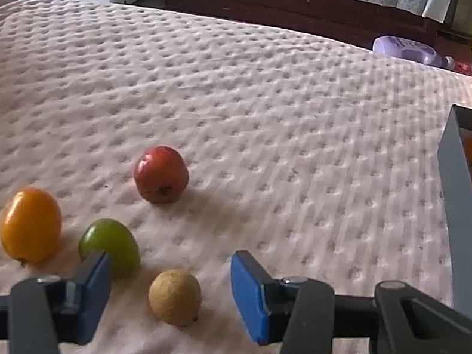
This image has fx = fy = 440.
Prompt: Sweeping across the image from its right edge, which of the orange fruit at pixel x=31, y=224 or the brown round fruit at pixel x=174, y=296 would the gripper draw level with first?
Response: the brown round fruit

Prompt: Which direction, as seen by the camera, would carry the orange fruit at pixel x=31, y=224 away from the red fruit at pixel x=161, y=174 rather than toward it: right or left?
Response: left

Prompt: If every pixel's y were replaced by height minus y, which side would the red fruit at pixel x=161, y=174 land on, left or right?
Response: left

